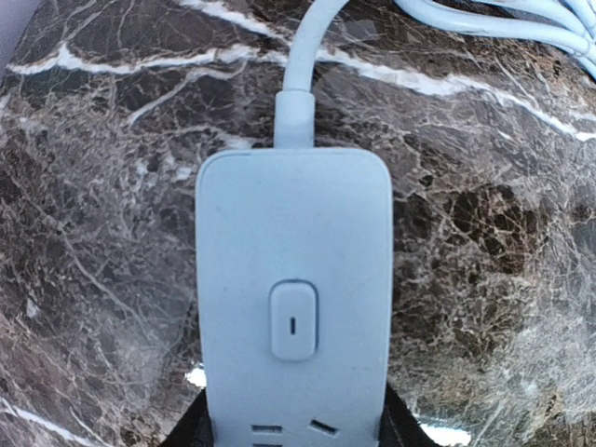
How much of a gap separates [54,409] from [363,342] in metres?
0.134

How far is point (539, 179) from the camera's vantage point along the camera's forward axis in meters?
0.095

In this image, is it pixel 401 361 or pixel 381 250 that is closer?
pixel 381 250

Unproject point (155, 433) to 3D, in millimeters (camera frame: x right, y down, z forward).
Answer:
(-51, 79, 97)

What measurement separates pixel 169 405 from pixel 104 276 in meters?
0.051

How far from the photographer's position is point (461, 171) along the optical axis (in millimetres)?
96

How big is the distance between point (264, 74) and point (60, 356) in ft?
0.428

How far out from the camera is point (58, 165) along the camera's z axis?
0.096 m

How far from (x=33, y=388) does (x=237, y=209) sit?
0.131 metres

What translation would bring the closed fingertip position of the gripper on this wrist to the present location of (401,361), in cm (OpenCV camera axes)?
(3.5, -0.8, 0.4)

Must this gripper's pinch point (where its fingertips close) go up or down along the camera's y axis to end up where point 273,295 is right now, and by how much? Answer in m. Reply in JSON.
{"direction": "up", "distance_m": 0.039}

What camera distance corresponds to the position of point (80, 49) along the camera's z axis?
0.313ft

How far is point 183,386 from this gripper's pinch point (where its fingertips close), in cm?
3.9

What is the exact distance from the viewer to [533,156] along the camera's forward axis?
0.095 meters

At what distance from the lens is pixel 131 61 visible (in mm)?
96

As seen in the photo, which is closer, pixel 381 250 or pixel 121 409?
pixel 381 250

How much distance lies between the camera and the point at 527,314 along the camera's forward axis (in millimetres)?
96

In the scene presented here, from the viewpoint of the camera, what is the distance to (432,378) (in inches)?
3.79

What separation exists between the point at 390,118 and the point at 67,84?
0.397ft

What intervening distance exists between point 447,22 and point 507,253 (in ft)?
0.283

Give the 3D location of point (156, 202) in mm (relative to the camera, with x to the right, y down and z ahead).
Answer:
(-43, -7, 96)

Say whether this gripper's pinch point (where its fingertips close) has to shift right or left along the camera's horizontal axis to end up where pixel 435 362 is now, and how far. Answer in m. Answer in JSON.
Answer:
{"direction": "right", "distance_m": 0.048}

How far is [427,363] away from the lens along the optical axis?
0.315 feet

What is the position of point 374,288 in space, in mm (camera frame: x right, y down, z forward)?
(19, 14, 69)

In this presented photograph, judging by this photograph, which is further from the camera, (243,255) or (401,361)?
(401,361)
